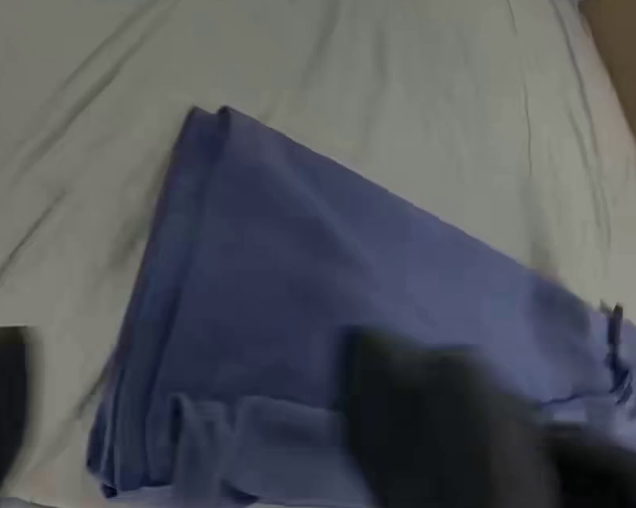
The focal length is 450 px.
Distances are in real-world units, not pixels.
Pixel (273, 147) lies at a distance from pixel (121, 266) of about 10.6 centimeters.
The depth of pixel (40, 369) is 15.1 centimeters.
Depth comparison of pixel (121, 266) and pixel (503, 281): the farther is pixel (503, 281).
Of pixel (0, 109) and pixel (240, 163), the camera is farther from pixel (240, 163).
From the camera's viewpoint, the farther of pixel (273, 147) and pixel (313, 76) is pixel (313, 76).
The distance separating pixel (240, 163) and pixel (313, 76) is roughly 10.0 centimeters.
